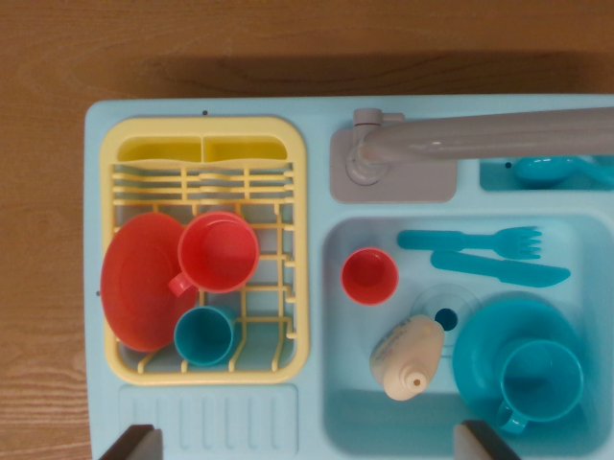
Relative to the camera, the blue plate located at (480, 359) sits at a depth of four hundred fifty-two millimetres.
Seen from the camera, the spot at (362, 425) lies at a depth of four hundred forty-four millimetres.
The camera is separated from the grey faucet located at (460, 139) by two hundred thirty millimetres.
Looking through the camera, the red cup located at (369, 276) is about four hundred sixty-two millimetres away.
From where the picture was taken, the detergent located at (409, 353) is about three hundred ninety-one millimetres away.
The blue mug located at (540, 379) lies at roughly four hundred fifty-three millimetres from the camera.
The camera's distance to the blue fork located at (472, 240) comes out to four hundred fifty-seven millimetres.
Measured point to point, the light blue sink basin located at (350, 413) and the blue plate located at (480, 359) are one hundred eight millimetres apart.
